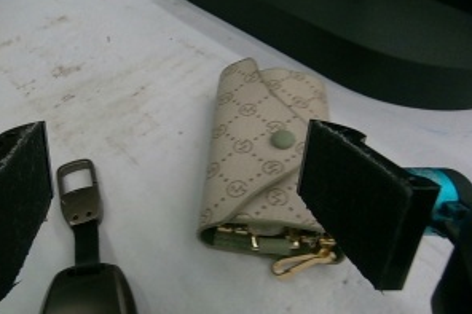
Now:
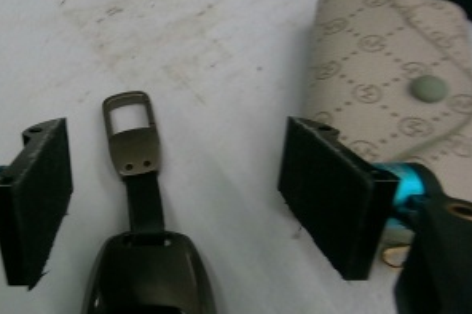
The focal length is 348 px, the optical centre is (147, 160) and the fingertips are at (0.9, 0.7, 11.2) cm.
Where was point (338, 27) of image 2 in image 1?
[227, 99]
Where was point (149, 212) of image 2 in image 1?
[88, 251]
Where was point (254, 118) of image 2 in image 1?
[176, 172]
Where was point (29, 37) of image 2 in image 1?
[0, 123]
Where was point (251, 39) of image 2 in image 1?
[174, 110]
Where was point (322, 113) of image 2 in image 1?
[214, 164]
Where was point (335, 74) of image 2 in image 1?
[223, 133]
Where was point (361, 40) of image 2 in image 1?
[240, 108]
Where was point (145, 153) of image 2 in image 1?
[88, 206]
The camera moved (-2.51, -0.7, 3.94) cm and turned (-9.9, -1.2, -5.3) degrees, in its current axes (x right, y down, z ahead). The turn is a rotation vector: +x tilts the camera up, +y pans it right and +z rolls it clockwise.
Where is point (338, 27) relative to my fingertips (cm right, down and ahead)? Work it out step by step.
In image 1: (227, 99)
Lens distortion: small
Without the rotation = (227, 99) rotated by (9.9, 1.2, 5.3) degrees = (247, 43)
Parallax in x = 247 - 338 = -91 px
Pixels from centre = 247 - 147 = 100 px
Depth = (focal length × move right - pixels from centre × move ahead) / parallax = (348 × (-2.51) - 100 × 3.94) / (-91) = (-873.48 - 394) / (-91) = -1267.48 / (-91) = 13.9 cm
Right of the camera = (x - centre x) × depth / focal length = (338 - 147) × 13.9 / 348 = 7.6 cm
Down from the camera = (y - centre y) × depth / focal length = (27 - 160) × 13.9 / 348 = -5.3 cm
From the fingertips = (right, down, depth) - fingertips = (7.6, -5.3, 13.9) - (0.9, 0.7, 11.2) = (6.7, -6.0, 2.7) cm
Is that point where the fingertips would close? no
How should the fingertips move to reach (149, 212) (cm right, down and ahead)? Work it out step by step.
In image 1: (88, 251)
Lens distortion: small
Without the rotation = (88, 251) rotated by (9.9, 1.2, 5.3) degrees = (92, 184)
Parallax in x = 92 - 149 = -57 px
Pixels from centre = 92 - 147 = -55 px
Depth = (focal length × move right - pixels from centre × move ahead) / parallax = (348 × (-2.51) - (-55) × 3.94) / (-57) = (-873.48 - (-216.7)) / (-57) = -656.78 / (-57) = 11.5 cm
Right of the camera = (x - centre x) × depth / focal length = (149 - 147) × 11.5 / 348 = 0.1 cm
Down from the camera = (y - centre y) × depth / focal length = (212 - 160) × 11.5 / 348 = 1.7 cm
From the fingertips = (right, down, depth) - fingertips = (0.1, 1.7, 11.5) - (0.9, 0.7, 11.2) = (-0.8, 1.0, 0.3) cm
Is that point where the fingertips would close? maybe
